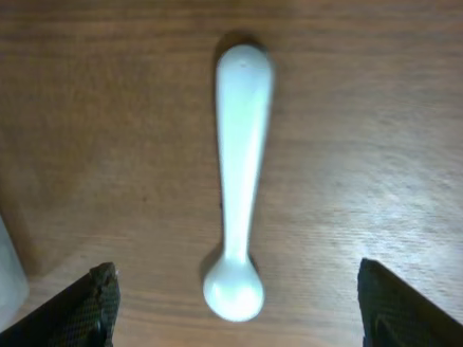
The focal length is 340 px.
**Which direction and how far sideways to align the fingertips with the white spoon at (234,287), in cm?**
right 0.2

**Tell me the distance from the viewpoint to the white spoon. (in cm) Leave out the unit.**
18.8

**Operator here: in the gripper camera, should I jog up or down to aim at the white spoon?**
down

